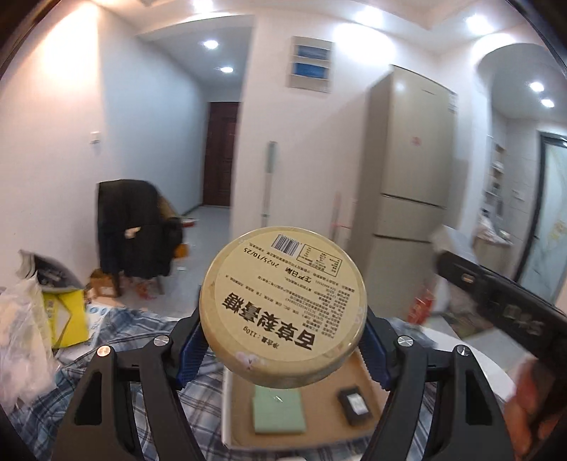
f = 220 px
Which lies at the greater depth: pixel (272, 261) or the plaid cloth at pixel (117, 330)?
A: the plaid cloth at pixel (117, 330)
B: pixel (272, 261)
A
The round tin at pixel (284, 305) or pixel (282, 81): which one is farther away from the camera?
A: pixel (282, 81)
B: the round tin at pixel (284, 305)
A
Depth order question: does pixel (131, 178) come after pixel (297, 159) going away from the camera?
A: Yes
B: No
A
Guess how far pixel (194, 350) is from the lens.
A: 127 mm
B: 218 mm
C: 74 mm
C
